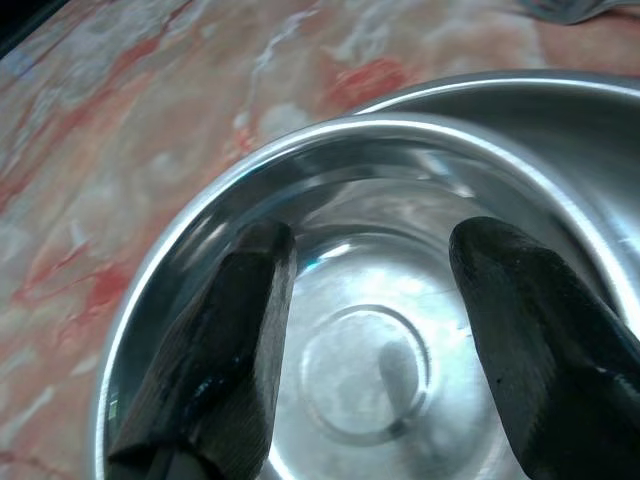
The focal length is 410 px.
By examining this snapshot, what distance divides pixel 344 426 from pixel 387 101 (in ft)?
0.386

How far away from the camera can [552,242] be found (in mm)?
100

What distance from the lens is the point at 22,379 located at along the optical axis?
0.725 ft

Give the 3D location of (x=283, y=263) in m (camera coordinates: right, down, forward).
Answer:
(-0.007, 0.006, 0.082)

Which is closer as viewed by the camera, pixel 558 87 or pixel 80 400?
pixel 558 87

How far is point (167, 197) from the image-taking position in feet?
0.814

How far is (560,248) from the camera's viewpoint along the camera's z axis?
0.098 metres

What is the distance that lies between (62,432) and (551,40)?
29.3 cm

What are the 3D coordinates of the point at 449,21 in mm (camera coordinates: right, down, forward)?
(74, -117, 218)

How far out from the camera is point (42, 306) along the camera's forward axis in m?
0.247

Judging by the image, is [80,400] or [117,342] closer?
[117,342]

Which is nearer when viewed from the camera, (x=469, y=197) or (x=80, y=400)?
(x=469, y=197)

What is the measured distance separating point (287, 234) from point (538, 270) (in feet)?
0.173

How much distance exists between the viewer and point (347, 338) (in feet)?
0.476

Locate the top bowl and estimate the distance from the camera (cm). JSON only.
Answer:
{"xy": [370, 361], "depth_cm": 13.8}

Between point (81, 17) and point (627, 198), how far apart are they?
26.14 inches

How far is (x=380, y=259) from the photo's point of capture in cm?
15.2

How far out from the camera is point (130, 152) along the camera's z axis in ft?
0.971
